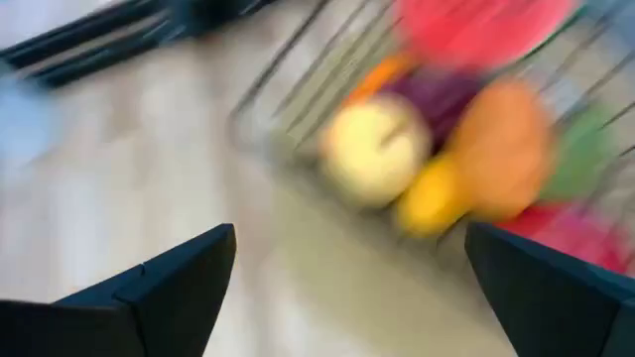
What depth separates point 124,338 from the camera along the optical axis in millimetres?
57

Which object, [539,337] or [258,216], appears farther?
[258,216]

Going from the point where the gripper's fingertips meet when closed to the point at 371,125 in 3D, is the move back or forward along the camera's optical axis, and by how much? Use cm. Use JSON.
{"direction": "forward", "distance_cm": 13.3}

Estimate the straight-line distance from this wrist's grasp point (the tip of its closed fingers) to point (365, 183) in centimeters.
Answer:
14.0

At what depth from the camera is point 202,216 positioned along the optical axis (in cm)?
34.6

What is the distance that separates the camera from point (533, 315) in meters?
0.078

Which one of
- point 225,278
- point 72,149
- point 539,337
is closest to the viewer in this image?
point 539,337

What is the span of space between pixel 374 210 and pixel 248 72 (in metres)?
0.221

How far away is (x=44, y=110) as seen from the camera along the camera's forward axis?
1.344 feet

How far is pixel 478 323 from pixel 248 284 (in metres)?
0.212

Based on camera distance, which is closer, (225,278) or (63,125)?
(225,278)

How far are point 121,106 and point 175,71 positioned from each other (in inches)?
3.23

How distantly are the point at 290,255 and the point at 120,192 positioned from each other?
0.221m

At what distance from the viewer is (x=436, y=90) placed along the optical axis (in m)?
0.252

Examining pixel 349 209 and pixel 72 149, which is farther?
pixel 72 149

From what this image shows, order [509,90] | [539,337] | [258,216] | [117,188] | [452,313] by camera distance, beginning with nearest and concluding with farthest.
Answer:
[539,337] → [509,90] → [452,313] → [258,216] → [117,188]

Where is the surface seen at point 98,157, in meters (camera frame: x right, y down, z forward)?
(-0.274, -0.030, 0.393)

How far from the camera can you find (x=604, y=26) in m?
0.311

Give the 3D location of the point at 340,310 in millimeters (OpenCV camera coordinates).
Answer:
(19, 119, 295)

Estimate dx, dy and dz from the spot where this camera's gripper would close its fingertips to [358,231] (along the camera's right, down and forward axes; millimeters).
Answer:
(26, 29, 200)

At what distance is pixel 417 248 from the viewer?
296 millimetres

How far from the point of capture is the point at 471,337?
0.269 metres

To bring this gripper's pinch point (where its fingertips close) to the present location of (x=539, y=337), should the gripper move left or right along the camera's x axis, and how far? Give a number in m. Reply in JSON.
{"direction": "right", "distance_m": 0.042}

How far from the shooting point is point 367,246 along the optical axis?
1.000 feet

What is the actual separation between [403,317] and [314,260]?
0.095 meters

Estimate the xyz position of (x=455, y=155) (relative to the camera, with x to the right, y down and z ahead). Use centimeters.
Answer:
(9.5, -1.9, 22.6)

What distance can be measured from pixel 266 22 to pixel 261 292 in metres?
0.317
